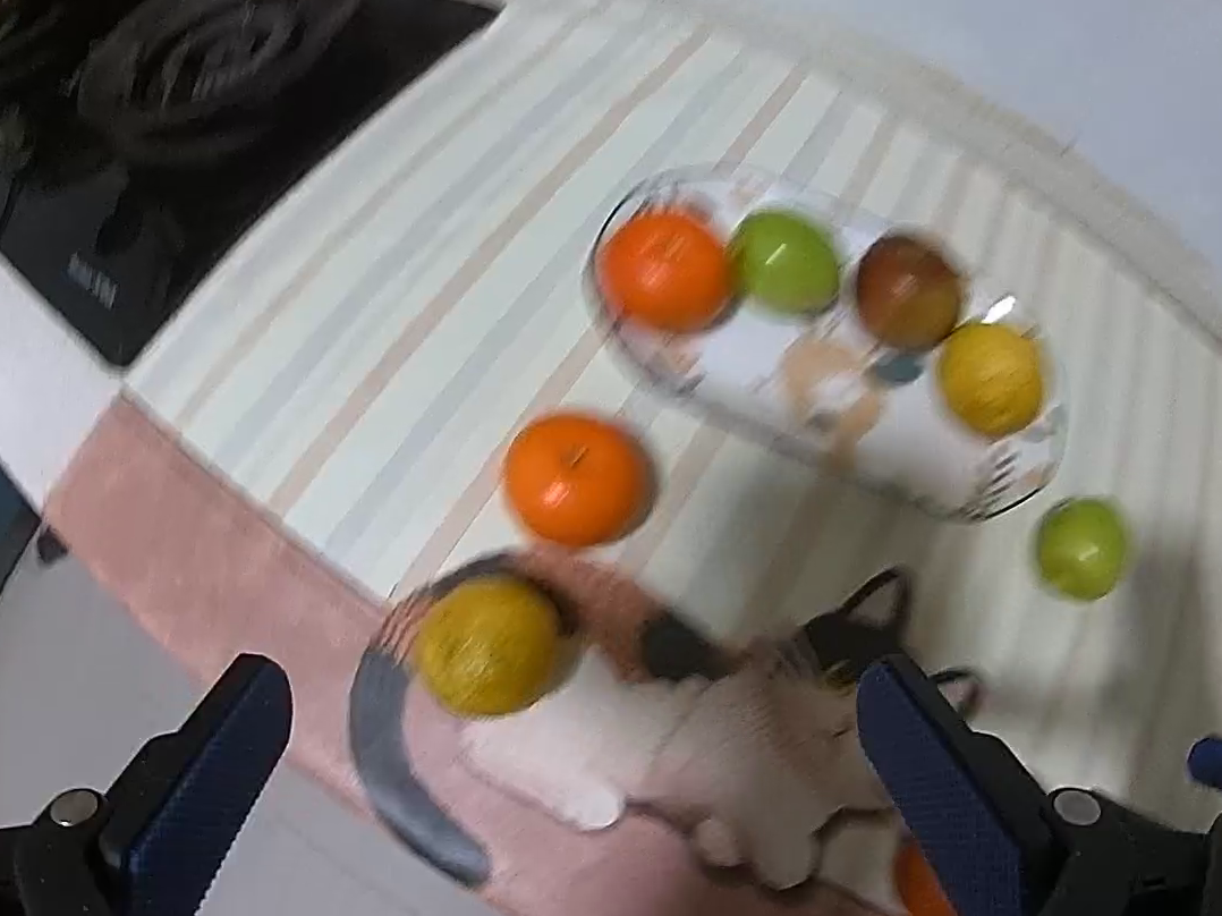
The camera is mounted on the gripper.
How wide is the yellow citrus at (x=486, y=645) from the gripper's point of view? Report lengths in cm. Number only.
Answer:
5.7
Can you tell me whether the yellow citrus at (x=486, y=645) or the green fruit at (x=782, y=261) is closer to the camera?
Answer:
yellow citrus
